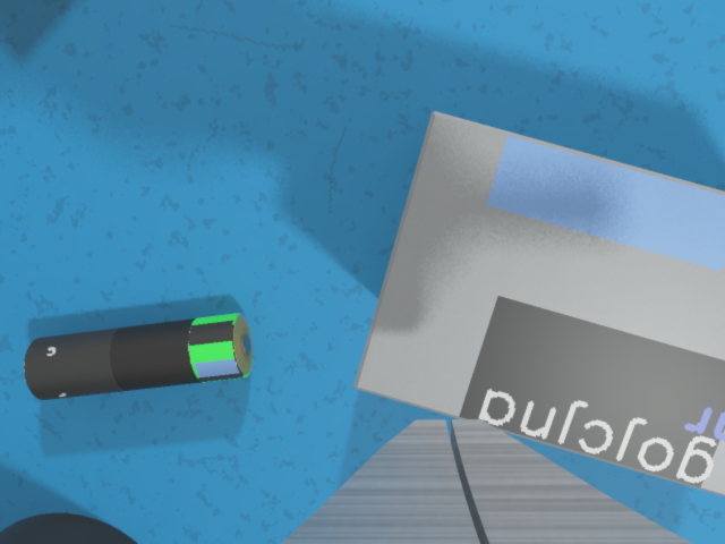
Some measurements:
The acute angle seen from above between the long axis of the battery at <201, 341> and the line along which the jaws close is 7 deg.
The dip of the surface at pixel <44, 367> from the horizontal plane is 16 deg.
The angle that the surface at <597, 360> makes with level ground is 0 deg.
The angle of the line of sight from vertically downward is 12 deg.
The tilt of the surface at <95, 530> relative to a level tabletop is 87 deg.
